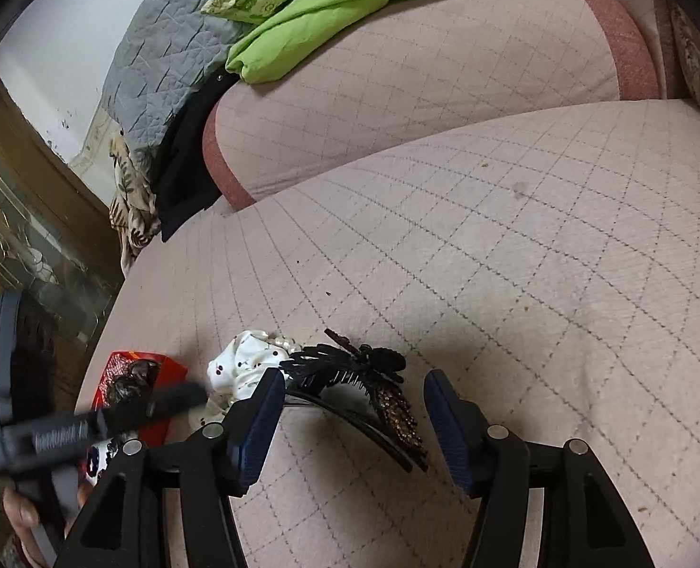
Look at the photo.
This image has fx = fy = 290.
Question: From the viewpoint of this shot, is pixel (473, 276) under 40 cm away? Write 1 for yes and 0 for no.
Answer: 1

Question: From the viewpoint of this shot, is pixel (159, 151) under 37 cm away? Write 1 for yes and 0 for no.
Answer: 0

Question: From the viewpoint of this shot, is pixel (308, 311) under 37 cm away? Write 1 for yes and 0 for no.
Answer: 1

